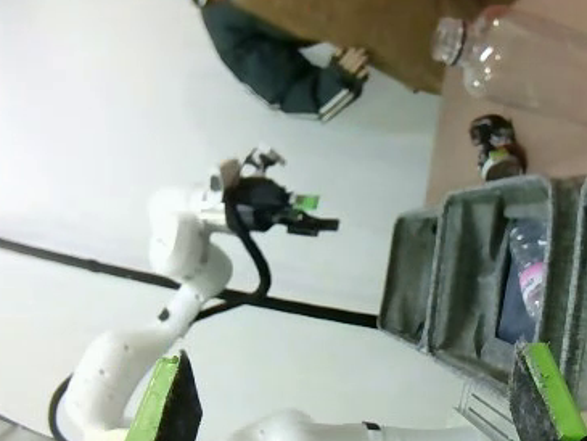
What distance is the spot at x=217, y=152 from the camera at? 151 cm
Distance of the spot at x=261, y=142 relative to the spot at x=322, y=45? 29 cm
Report the depth value at the spot at x=261, y=142. 151 cm
Guess how far the spot at x=322, y=45 is from the lens. 143 cm
For this image, is the spot at x=243, y=364 less than 200 cm away from the camera? yes
Camera distance of the spot at x=443, y=166? 114 cm
